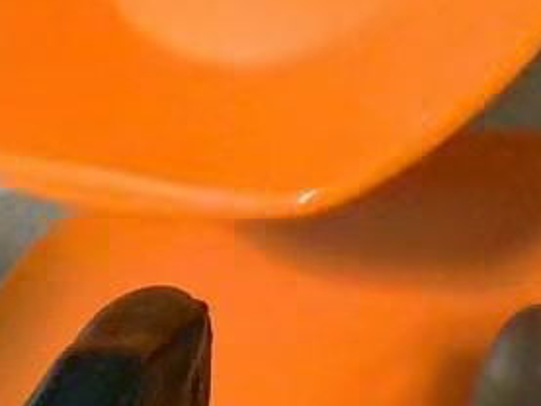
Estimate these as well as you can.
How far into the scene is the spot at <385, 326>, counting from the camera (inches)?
It's about 8.9 inches away.

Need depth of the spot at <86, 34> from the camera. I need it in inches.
Maybe 8.7 inches.

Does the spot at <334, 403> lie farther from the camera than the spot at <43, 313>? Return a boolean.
false

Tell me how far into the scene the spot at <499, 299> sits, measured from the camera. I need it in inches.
It's about 8.7 inches away.

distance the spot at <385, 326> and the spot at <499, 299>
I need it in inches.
Estimated: 1.3 inches.

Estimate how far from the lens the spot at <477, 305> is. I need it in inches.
It's about 8.8 inches away.

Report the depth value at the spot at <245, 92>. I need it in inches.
7.7 inches.

